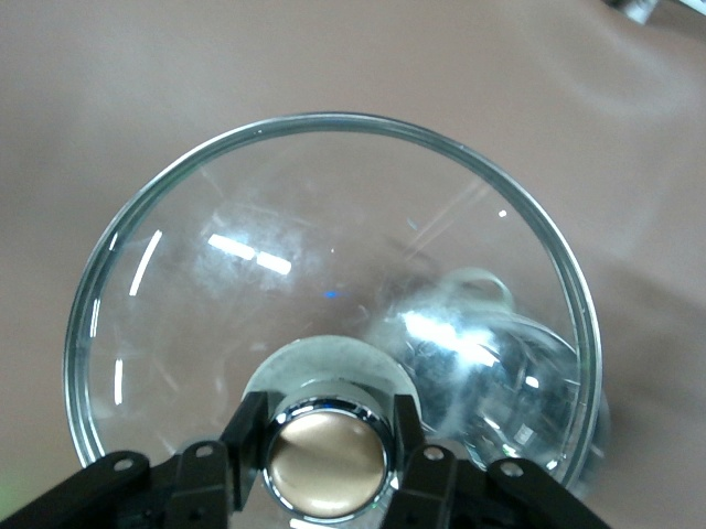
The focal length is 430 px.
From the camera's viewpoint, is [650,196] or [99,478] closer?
[99,478]

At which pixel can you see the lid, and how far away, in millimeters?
(277, 265), 219 millimeters

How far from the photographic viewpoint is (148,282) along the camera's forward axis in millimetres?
202

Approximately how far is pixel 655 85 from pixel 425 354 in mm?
480

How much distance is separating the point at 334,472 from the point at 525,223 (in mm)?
138

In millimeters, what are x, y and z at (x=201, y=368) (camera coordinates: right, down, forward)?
(-81, 52, 223)

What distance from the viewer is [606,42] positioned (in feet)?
1.573

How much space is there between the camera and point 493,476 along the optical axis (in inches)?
4.19

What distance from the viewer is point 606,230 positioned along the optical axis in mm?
512

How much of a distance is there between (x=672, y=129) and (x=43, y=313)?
2.552ft

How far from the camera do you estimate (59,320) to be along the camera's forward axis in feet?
1.684

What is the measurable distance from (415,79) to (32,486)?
0.690 meters

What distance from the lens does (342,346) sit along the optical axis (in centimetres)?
16.4

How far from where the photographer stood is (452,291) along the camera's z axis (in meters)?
0.221

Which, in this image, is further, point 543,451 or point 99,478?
point 543,451

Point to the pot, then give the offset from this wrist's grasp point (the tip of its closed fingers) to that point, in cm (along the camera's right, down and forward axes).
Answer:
(484,353), offset (7.7, -1.9, 5.8)

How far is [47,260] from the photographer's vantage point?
501 millimetres

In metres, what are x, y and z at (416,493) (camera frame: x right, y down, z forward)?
(0.013, 0.049, 0.093)

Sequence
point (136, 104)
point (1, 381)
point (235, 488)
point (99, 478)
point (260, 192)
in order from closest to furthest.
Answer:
1. point (99, 478)
2. point (235, 488)
3. point (260, 192)
4. point (136, 104)
5. point (1, 381)
